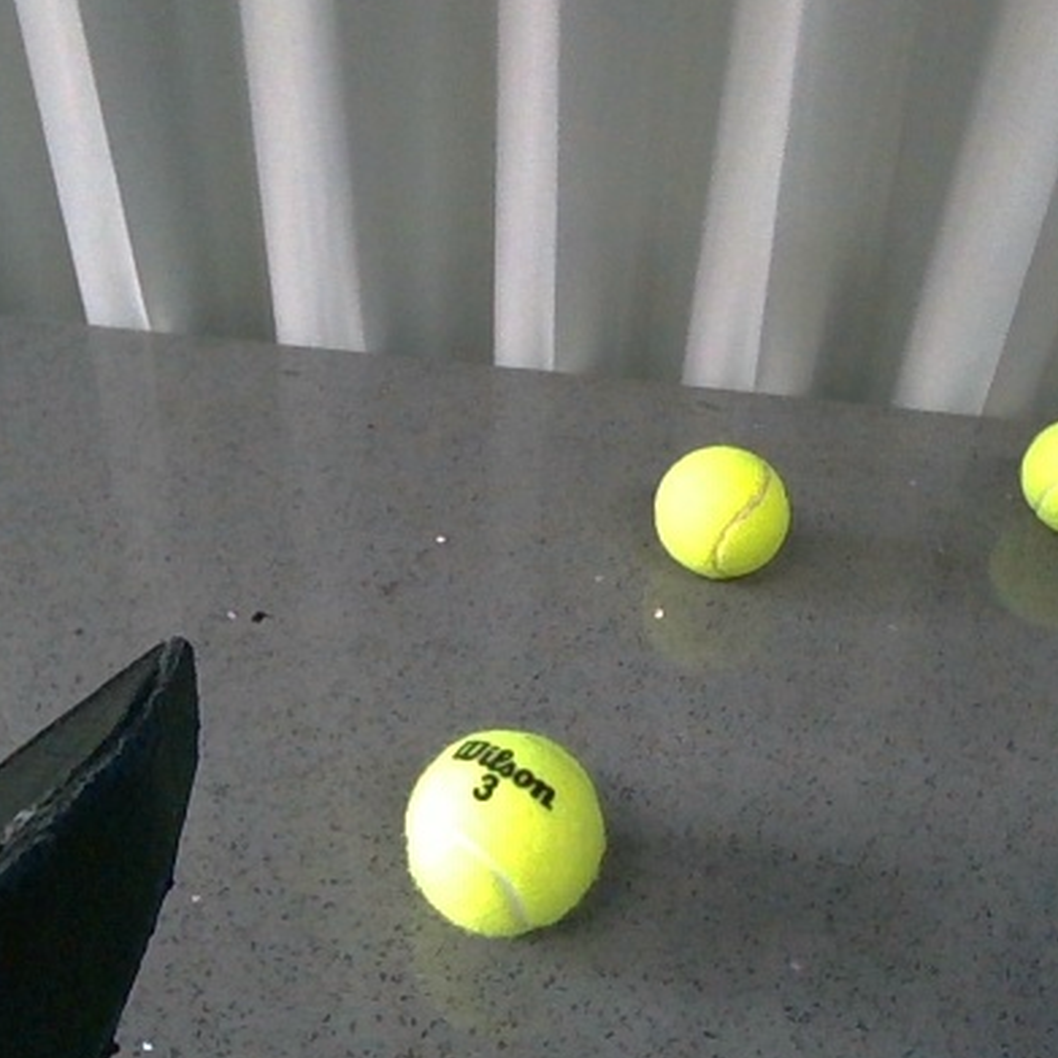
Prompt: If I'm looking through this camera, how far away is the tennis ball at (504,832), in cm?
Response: 34 cm

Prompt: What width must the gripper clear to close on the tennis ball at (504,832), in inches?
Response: 3 in

